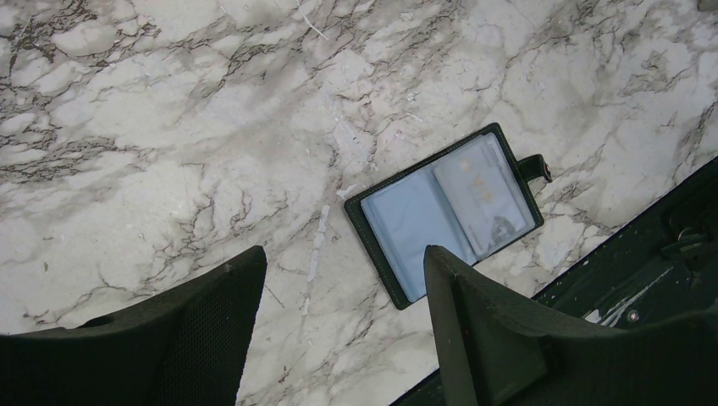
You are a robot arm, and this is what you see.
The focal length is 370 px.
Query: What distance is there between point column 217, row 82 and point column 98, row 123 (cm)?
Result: Best guess: 8.8 centimetres.
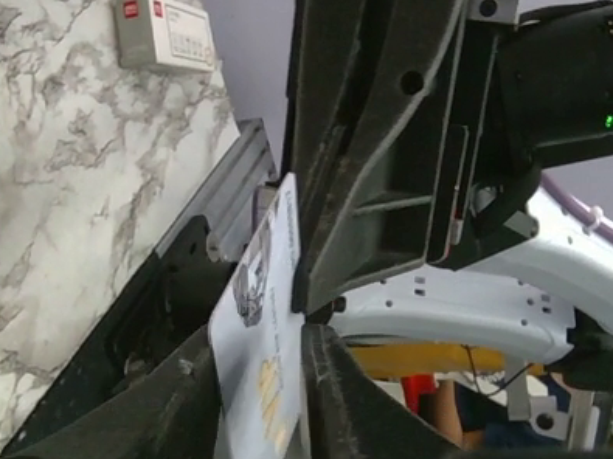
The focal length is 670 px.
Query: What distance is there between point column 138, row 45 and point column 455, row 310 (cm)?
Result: Best guess: 32.1 centimetres.
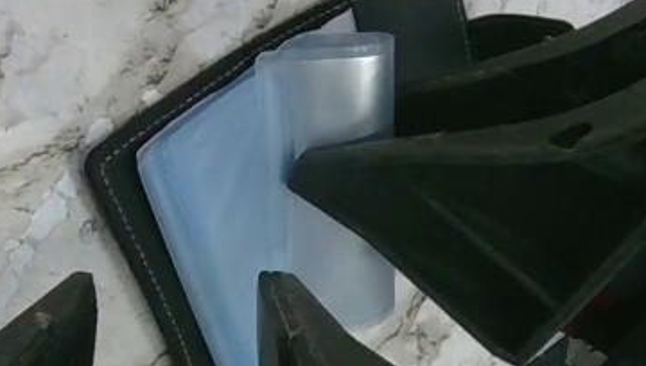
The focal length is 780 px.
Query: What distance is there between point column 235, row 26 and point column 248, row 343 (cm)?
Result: Best guess: 9.2 centimetres.
